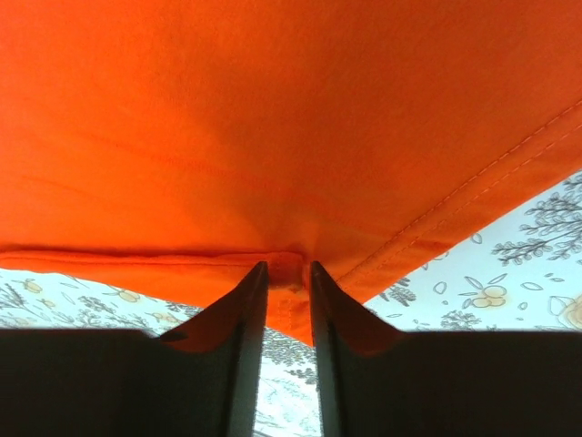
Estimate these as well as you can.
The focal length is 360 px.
> Tell me how far into the scene the shirt at x=274, y=119 sits, measured from the camera. In mm, please. Number only.
112
> Camera distance of the spot at x=228, y=415? In mm, please. Number only.
65
> which is nearer, the spot at x=306, y=133 or the spot at x=50, y=216
spot at x=306, y=133
> Work out how far the spot at x=84, y=163 is from the camera's viewpoint. In mm, please. Number only.
138
> Could you estimate how far the spot at x=111, y=357 is from the camera? In mm, please. Number only.
32
> Distance of the spot at x=126, y=303 from the lens? In mm, please. Number only.
220
> What distance separates the spot at x=111, y=357 from the shirt at x=274, y=119? In mm, please. Number only.
92
